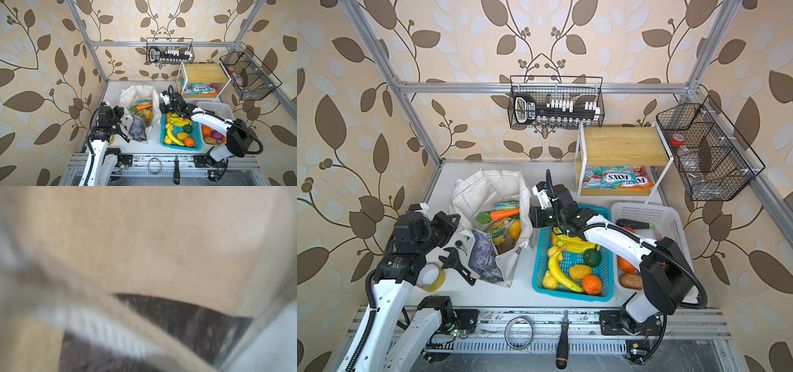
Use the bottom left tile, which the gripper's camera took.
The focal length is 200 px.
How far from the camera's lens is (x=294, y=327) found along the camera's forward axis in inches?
8.54

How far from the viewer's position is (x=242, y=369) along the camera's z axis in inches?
9.24

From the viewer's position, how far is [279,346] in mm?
220

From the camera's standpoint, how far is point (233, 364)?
0.795ft

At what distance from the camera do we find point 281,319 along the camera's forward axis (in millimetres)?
226

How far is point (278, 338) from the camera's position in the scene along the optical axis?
223 mm
